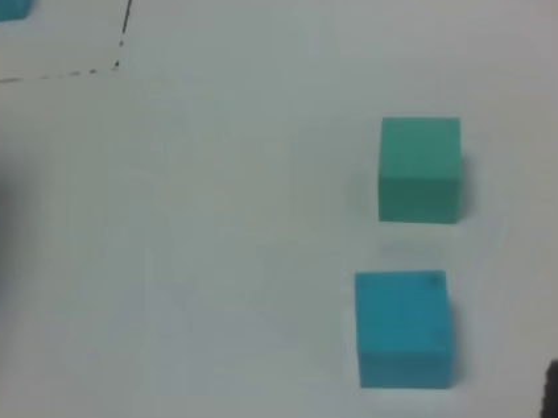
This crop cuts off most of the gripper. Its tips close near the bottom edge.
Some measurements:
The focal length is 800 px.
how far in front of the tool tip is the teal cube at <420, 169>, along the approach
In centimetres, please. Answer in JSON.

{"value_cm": 26.8}

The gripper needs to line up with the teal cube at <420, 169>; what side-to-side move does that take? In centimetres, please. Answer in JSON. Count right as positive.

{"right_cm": 10.5}

